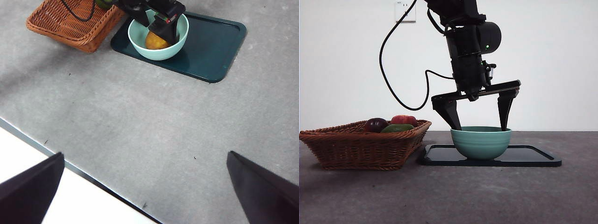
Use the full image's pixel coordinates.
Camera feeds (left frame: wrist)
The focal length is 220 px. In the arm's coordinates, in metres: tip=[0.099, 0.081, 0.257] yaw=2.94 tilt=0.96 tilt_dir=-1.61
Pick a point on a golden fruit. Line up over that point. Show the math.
Golden fruit: pixel (154, 41)
Going straight down, the gripper lands at: (180, 213)
Offset right in the picture ~ -0.023 m
Offset up in the picture ~ 0.298 m
Picture right, in the arm's axes = (cos(yaw), sin(yaw)) = (cos(2.94), sin(2.94)) = (-0.980, 0.200)
Picture up, in the arm's axes = (-sin(yaw), cos(yaw)) = (-0.200, -0.980)
Move = offset right * picture right + offset up * picture up = -0.023 * (-0.980, 0.200) + 0.298 * (-0.200, -0.980) = (-0.037, -0.297) m
New position = tip + move = (0.099, 0.081) + (-0.037, -0.297) = (0.062, -0.216) m
Distance to move = sqrt((-0.037)**2 + (-0.297)**2) = 0.299 m
Already lined up (within 0.02 m)? 0.299 >= 0.02, so no
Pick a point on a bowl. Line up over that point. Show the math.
Bowl: pixel (181, 32)
Going straight down, the gripper lands at: (180, 213)
Offset right in the picture ~ 0.030 m
Offset up in the picture ~ 0.322 m
Picture right, in the arm's axes = (cos(yaw), sin(yaw)) = (cos(2.94), sin(2.94)) = (-0.980, 0.200)
Picture up, in the arm's axes = (-sin(yaw), cos(yaw)) = (-0.200, -0.980)
Move = offset right * picture right + offset up * picture up = 0.030 * (-0.980, 0.200) + 0.322 * (-0.200, -0.980) = (-0.094, -0.310) m
New position = tip + move = (0.099, 0.081) + (-0.094, -0.310) = (0.005, -0.229) m
Distance to move = sqrt((-0.094)**2 + (-0.310)**2) = 0.324 m
Already lined up (within 0.02 m)? 0.324 >= 0.02, so no
